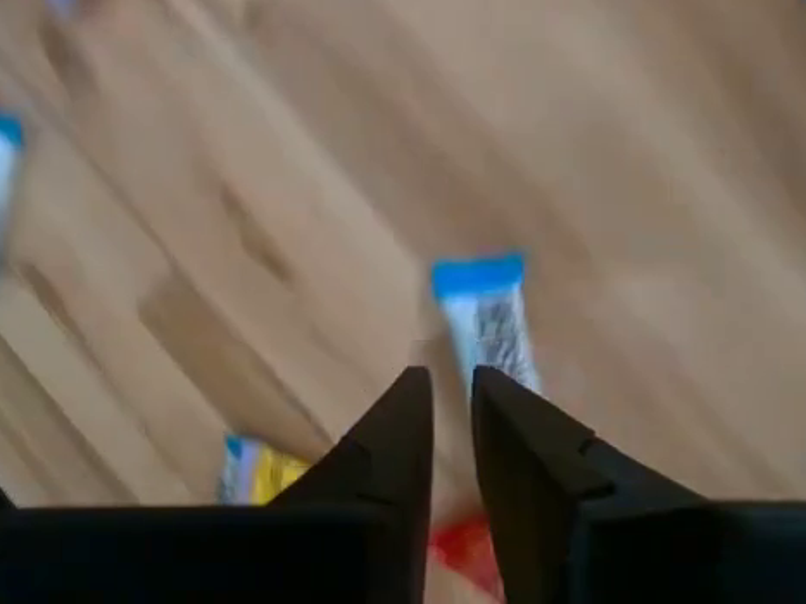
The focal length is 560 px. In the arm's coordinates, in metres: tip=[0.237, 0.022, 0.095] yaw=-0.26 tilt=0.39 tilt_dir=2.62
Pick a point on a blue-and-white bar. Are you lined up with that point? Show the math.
Blue-and-white bar: pixel (484, 321)
Going straight down, the gripper lands at: (540, 276)
Gap right in the image ≈ -0.017 m
Gap up in the image ≈ -0.016 m
Image right, in the arm's axes = (cos(yaw), sin(yaw)) = (cos(-0.26), sin(-0.26)) = (0.966, -0.257)
Image up, in the arm's axes = (-sin(yaw), cos(yaw)) = (0.257, 0.966)
Move = gap right × image right + gap up × image up = -0.017 × (0.966, -0.257) + (-0.016) × (0.257, 0.966) = (-0.021, -0.011) m
Goal = tip + move = (0.237, 0.022) + (-0.021, -0.011) = (0.216, 0.011) m
Distance to move = √((-0.021)² + (-0.011)²) = 0.024 m
Lined up (within 0.02 m)? 0.024 ≥ 0.02, so no
